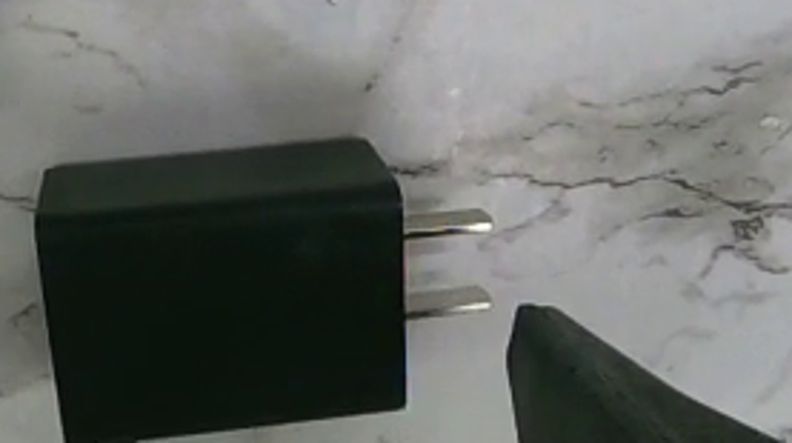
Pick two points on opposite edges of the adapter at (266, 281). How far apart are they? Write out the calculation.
Physical size ≈ 4.0 cm
Opposite edges: (251, 146), (282, 424)
Size in pixels = √((282 - 251)² + (424 - 146)²) = 280 px
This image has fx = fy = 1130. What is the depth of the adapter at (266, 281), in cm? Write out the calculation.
Distance = focal length × physical size / size in pixels = 1130 × 4.0 / 280 = 16.1 cm
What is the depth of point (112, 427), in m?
0.154
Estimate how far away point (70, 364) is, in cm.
14.9
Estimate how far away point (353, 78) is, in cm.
16.9
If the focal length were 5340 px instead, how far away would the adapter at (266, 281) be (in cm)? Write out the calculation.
Distance = focal length × physical size / size in pixels = 5340 × 4.0 / 280 = 76.3 cm
